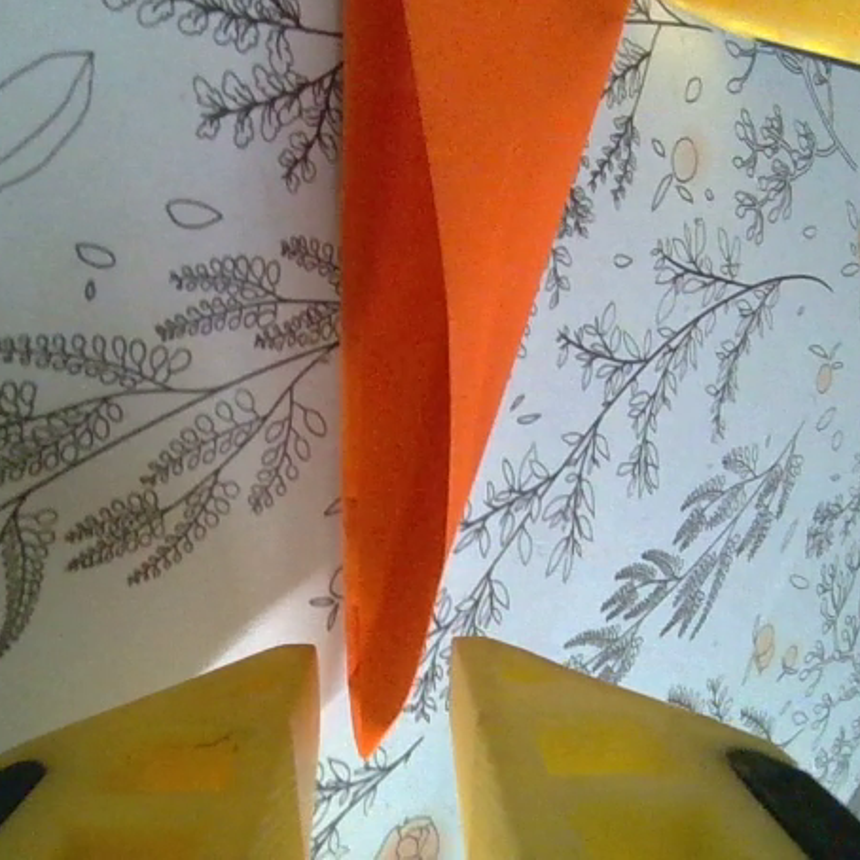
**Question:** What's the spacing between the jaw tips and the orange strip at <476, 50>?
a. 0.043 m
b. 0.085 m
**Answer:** b

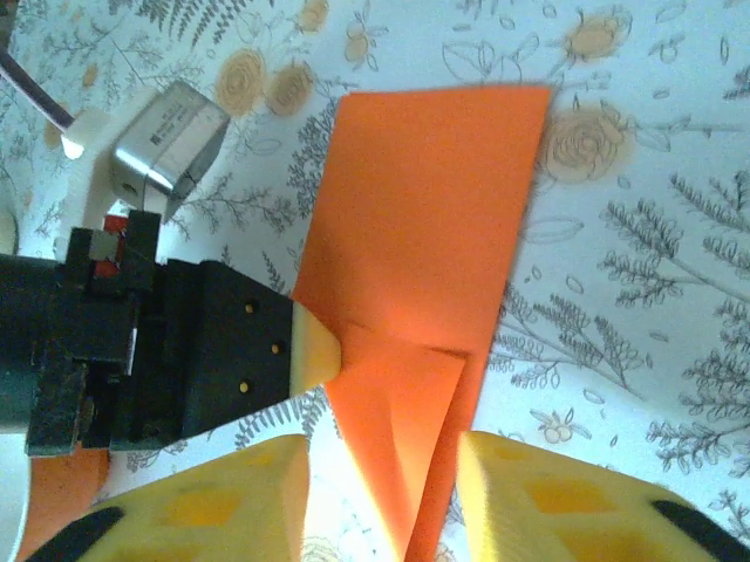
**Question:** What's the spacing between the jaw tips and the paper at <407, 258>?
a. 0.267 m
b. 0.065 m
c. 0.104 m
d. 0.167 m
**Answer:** c

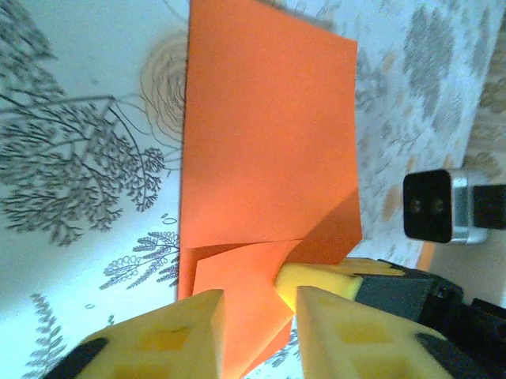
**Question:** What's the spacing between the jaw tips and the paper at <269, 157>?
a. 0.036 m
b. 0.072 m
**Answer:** b

